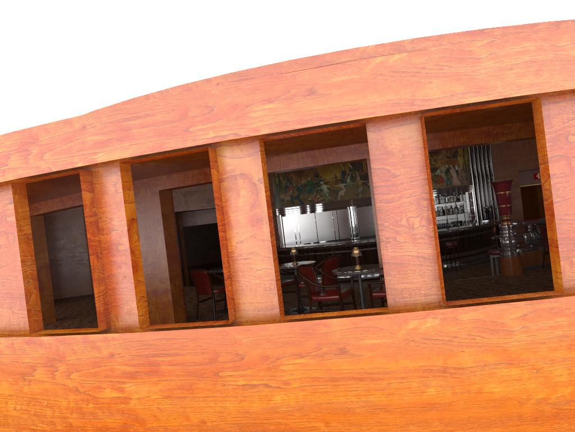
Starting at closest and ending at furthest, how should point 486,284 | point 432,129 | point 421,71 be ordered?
point 421,71 < point 432,129 < point 486,284

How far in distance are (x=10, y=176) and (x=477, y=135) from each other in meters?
5.24

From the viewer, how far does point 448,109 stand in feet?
12.6

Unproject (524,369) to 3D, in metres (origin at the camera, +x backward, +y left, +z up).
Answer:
(-3.59, -1.71, -1.05)

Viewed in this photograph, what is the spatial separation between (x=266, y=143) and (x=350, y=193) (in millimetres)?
10617

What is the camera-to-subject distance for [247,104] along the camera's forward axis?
3868 mm

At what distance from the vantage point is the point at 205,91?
13.0 ft

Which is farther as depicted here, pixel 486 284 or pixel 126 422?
pixel 486 284

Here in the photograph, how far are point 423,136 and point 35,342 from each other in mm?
3884

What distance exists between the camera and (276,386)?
12.7 feet

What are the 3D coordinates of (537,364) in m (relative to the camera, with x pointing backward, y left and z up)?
(-3.58, -1.80, -1.01)

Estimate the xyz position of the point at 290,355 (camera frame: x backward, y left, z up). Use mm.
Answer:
(-3857, -20, -1023)

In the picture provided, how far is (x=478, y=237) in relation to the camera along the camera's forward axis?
44.9ft

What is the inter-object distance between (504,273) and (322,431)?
5.92m

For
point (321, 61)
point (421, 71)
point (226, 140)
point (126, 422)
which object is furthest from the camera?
point (321, 61)

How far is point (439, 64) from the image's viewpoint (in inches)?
143

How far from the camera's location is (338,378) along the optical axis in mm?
3786

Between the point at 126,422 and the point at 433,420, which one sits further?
the point at 126,422

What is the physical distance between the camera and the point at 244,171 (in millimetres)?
4119

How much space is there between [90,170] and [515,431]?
161 inches

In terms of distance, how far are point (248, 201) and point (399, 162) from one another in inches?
49.4

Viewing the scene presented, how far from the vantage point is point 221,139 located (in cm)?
392

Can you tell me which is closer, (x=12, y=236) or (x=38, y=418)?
(x=38, y=418)
